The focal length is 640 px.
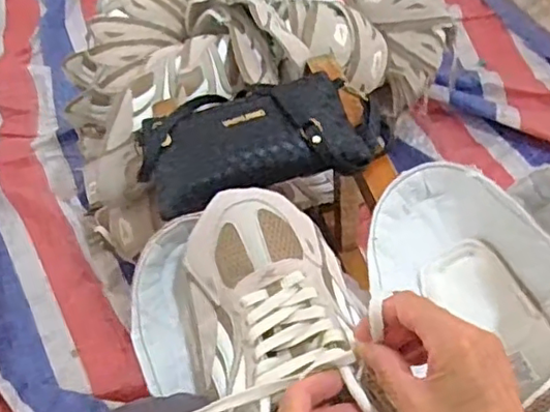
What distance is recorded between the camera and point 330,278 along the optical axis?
47.0 centimetres

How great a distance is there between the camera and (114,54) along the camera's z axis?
81.5 centimetres

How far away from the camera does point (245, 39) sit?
78.2cm

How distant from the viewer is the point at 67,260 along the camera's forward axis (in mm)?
987

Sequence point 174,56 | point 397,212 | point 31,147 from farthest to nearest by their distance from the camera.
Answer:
1. point 31,147
2. point 174,56
3. point 397,212

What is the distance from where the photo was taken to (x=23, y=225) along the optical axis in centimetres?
103.0

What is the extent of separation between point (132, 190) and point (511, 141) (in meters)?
0.629

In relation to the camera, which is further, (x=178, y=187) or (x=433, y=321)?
(x=178, y=187)

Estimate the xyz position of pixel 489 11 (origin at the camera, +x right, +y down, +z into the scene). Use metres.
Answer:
(0.415, -0.375, 1.231)

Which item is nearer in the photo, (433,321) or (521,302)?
(433,321)

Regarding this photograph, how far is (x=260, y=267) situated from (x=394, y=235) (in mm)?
151

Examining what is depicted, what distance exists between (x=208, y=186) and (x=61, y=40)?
0.806 metres

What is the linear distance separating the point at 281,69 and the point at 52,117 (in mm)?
506

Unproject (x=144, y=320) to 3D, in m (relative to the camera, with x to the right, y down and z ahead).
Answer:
(-0.102, 0.089, 0.499)

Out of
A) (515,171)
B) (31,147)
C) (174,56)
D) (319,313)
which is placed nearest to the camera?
(319,313)

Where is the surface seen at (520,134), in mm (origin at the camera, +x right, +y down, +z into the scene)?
(399, -117, 1039)

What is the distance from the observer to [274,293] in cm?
44.9

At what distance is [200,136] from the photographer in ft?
2.057

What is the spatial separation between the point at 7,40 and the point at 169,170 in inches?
33.65

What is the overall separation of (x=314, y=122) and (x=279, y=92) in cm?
5.8

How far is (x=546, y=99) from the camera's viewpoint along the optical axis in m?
1.092

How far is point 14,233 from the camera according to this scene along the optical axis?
1020mm
